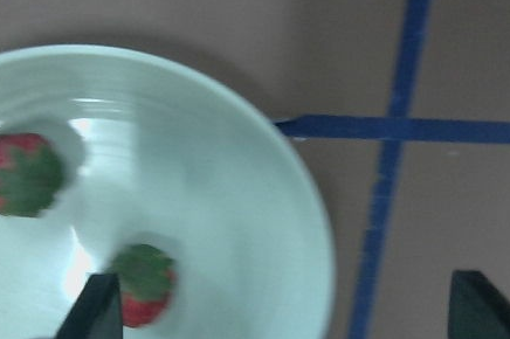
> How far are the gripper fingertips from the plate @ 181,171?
77 millimetres in a straight line.
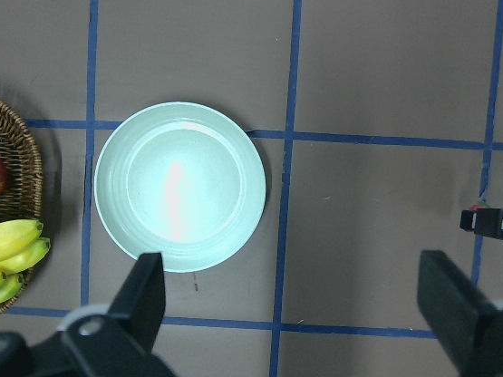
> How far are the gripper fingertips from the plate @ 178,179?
367 millimetres in a straight line.
